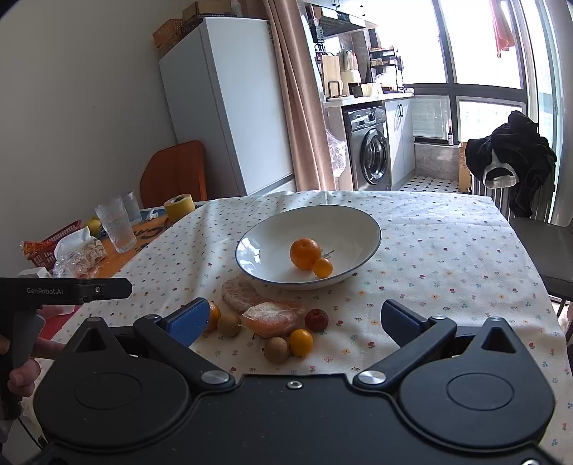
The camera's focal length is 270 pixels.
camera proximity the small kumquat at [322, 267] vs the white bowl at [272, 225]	The small kumquat
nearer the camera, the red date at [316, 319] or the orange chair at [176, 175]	The red date
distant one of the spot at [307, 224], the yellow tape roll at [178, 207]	The yellow tape roll at [178, 207]
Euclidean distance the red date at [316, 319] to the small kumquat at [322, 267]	8.0 centimeters
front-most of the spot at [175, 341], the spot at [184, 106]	The spot at [175, 341]
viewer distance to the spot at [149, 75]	113.1 centimeters
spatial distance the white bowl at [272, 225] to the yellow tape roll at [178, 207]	32.9 centimeters
